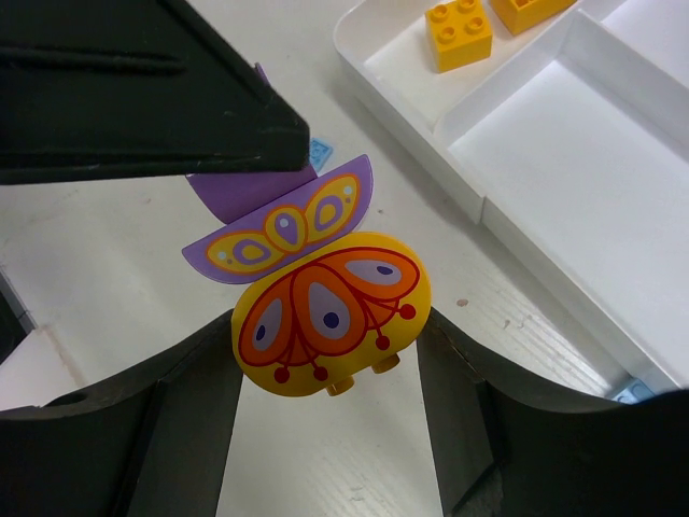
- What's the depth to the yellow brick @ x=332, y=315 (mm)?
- It's roughly 124 millimetres from the lens.
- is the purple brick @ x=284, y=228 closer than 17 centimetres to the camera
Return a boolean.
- True
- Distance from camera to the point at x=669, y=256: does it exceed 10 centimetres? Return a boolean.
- True
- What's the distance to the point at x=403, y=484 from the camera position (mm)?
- Roughly 214 millimetres.
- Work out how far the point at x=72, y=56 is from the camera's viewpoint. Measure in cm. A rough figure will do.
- About 8 centimetres.
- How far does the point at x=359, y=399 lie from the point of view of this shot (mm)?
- 229 millimetres, roughly.
